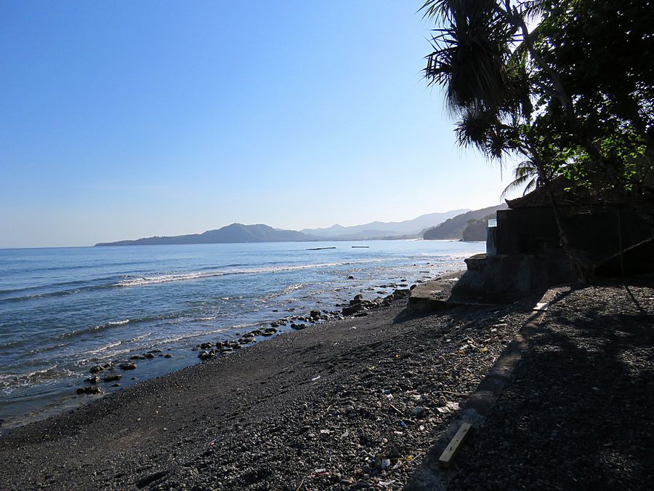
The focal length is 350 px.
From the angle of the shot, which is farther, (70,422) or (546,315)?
(70,422)

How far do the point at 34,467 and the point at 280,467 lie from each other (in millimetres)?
4966

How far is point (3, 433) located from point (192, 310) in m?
11.3

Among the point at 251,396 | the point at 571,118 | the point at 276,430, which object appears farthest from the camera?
the point at 251,396

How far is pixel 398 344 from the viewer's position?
680cm

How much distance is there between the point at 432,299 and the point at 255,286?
1833 centimetres

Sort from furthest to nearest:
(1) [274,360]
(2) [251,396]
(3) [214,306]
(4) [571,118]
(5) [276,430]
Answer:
(3) [214,306] > (1) [274,360] > (2) [251,396] > (4) [571,118] > (5) [276,430]

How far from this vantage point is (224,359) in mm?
10117

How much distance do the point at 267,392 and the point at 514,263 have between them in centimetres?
771

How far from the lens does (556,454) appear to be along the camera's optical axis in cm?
227

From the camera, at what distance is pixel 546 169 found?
29.8ft

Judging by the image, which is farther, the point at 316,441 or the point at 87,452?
the point at 87,452

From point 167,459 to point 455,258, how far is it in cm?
5093

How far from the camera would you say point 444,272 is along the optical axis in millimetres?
32312

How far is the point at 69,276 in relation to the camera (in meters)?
36.6

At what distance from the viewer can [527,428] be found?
8.39ft

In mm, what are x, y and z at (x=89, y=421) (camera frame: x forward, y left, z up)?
(7012, 4826, -3566)

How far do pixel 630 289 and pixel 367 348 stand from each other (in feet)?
18.6

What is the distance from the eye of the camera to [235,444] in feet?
12.9

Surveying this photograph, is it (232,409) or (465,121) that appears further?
(465,121)

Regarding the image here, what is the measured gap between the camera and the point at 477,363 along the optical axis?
414 centimetres

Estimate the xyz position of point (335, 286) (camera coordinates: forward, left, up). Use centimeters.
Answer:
(2583, -62, -309)

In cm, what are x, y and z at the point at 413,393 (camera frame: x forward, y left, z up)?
(372, -93, -159)
